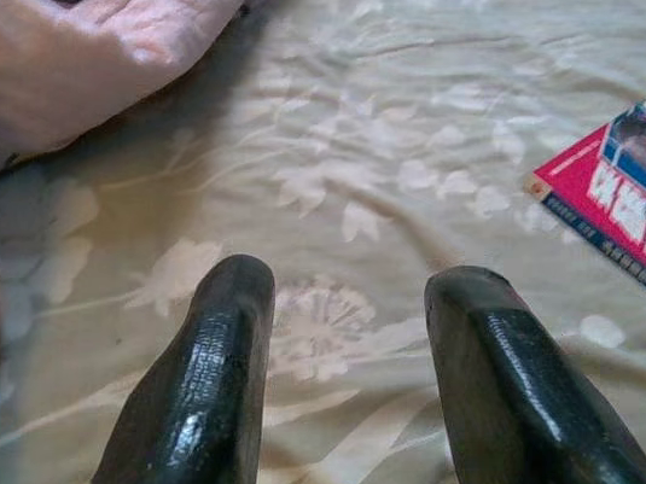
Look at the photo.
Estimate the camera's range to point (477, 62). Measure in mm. The distance from the camera to point (477, 62) is 384 mm.
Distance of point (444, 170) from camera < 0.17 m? no
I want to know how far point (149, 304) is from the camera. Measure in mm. Looking through the camera, point (149, 304) is about 245 mm away.
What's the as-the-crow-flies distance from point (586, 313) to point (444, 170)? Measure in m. A straight line from point (586, 313) to point (444, 170) would be 0.118 m long.
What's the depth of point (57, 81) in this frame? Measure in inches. In this image, the depth of point (57, 81) is roughly 9.8 in.
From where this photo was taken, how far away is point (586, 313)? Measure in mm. Along the camera's viewing axis, point (586, 313) is 253 mm out.
